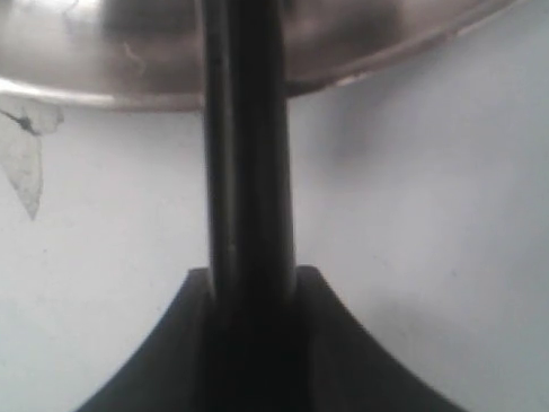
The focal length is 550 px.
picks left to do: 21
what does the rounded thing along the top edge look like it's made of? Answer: it looks like shiny metal.
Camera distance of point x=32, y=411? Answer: About 14.3 cm
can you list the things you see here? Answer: a dark upright bar, dark gripper parts at the bottom, a shiny rounded object at the top, and a pale surface with a mark on the left.
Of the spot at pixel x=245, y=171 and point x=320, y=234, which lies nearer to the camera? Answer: The spot at pixel x=245, y=171
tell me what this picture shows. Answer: it's a blurry close-up of a dark bar running up the middle in front of a pale surface, with part of a shiny, curved object at the top.
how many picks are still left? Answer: 21 picks
